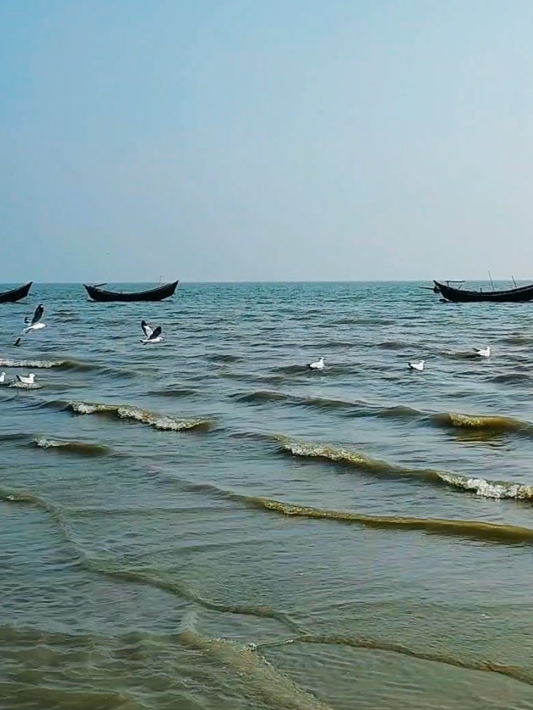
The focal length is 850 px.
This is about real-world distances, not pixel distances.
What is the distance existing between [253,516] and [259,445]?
370 cm

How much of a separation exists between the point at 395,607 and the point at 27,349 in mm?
24895

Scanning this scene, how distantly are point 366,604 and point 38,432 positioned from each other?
8041mm

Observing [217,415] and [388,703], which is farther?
[217,415]

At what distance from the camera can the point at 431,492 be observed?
8721mm

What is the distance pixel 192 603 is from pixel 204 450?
5730 millimetres

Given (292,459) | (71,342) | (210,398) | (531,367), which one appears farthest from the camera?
(71,342)

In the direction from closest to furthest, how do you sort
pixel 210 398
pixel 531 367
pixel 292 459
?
pixel 292 459 < pixel 210 398 < pixel 531 367

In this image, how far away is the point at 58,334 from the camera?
36431mm

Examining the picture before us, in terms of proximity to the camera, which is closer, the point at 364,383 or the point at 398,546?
the point at 398,546

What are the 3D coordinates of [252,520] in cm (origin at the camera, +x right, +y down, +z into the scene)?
(-12, 145, 756)

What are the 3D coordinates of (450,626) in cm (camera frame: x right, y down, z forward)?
(107, 158, 507)

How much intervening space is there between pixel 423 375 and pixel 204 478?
11310mm

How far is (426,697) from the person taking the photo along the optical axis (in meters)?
4.16

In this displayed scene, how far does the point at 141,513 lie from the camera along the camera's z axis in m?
7.78

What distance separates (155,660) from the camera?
453 centimetres

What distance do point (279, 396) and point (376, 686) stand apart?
12.0 meters

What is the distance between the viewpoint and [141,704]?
13.2 feet

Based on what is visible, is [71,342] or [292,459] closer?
[292,459]

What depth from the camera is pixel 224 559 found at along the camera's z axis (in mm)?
6388

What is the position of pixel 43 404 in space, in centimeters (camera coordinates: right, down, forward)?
(-406, 90, 1560)

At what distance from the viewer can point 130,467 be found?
996cm

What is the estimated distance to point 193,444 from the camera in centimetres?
1153
